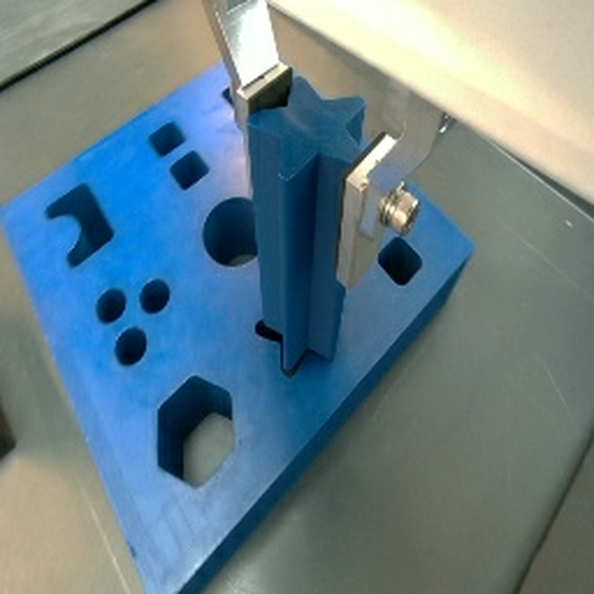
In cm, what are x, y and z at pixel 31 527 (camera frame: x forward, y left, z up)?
(22.0, 15.9, -10.6)

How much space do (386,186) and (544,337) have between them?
0.737 ft

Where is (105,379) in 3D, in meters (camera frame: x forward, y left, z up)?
(0.202, 0.104, -0.035)

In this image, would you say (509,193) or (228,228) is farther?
(509,193)

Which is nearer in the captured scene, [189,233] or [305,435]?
[305,435]

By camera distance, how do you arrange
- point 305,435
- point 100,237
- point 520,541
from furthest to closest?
point 100,237 > point 520,541 > point 305,435

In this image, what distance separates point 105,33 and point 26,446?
362 millimetres

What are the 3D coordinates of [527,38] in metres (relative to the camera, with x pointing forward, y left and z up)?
(0.063, -0.041, 0.034)

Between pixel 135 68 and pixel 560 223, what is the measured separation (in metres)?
0.432

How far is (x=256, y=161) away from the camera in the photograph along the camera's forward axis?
12.8 centimetres

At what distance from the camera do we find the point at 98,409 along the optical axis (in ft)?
0.642

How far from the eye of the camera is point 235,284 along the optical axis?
0.738ft

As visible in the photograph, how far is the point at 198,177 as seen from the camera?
11.18 inches

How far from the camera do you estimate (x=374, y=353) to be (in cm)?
20.5

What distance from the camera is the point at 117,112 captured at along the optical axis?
367 millimetres

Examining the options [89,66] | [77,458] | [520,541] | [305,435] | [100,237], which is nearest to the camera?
[305,435]

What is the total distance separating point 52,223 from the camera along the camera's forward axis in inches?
9.75

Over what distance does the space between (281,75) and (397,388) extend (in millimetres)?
176

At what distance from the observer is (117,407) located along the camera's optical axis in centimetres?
19.6

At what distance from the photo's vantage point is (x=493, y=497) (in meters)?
0.220

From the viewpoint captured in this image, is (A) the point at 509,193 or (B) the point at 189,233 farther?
(A) the point at 509,193

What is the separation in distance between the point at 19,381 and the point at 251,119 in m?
0.242

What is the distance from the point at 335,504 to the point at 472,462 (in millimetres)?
90
